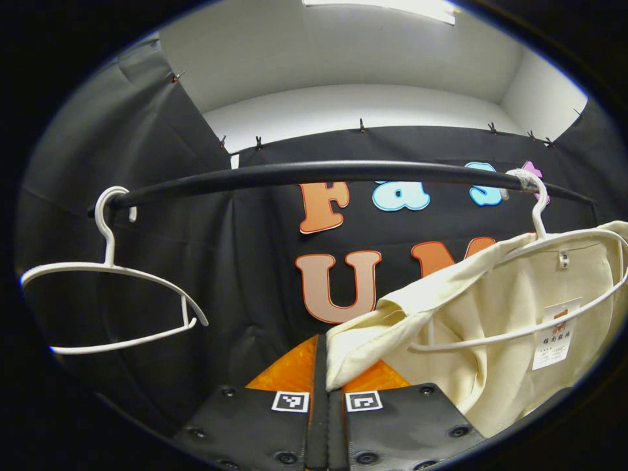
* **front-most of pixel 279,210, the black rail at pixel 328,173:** black rail at pixel 328,173
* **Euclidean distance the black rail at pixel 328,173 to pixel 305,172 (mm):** 16
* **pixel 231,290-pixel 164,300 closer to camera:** pixel 164,300
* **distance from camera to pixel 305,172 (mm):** 144
